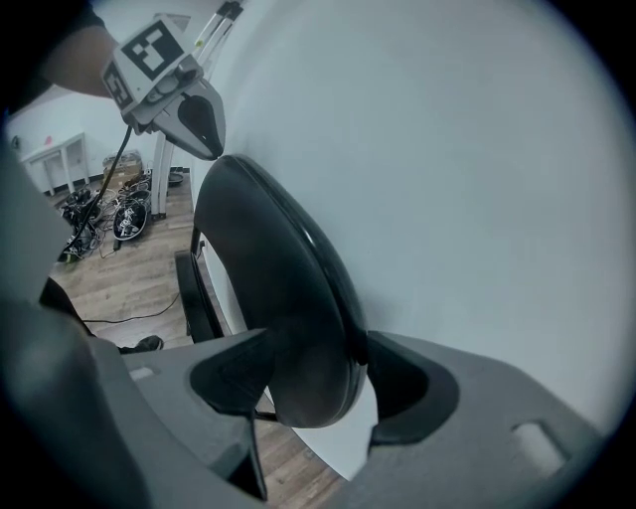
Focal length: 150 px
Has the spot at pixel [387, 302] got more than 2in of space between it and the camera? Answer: Yes.
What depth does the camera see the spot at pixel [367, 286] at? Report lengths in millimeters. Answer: 94mm.
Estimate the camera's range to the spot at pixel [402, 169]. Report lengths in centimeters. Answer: 6.6cm.
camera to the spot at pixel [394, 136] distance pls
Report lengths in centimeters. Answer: 6.3cm.
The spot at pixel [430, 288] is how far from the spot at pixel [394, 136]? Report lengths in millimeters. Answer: 84mm.
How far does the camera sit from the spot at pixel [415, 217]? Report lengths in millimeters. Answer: 67mm.
